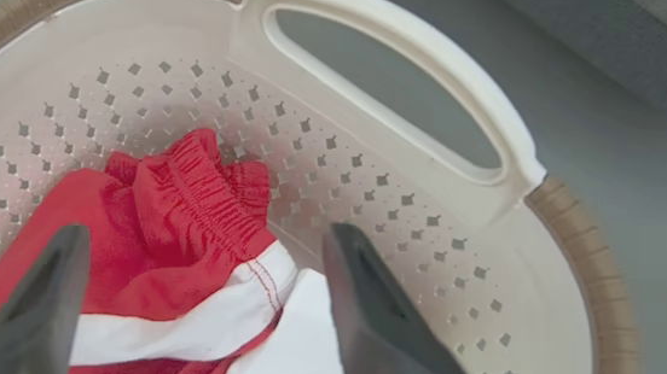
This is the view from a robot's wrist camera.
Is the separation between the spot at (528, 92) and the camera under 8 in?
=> No
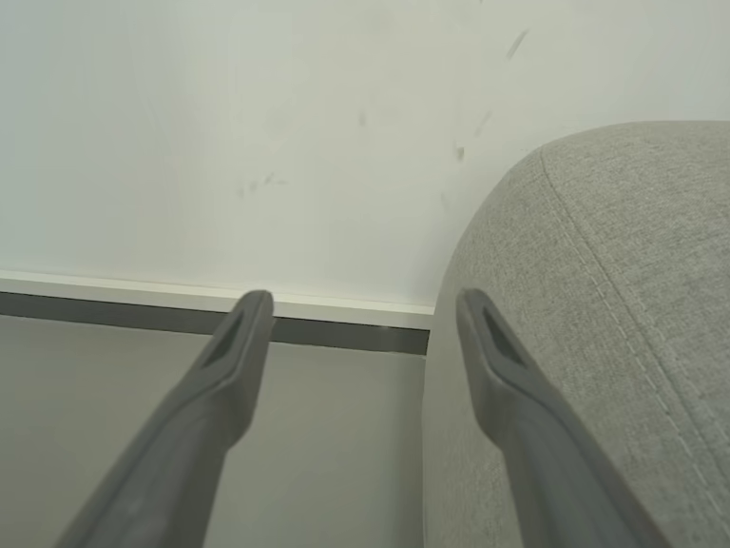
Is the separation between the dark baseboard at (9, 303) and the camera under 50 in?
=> Yes
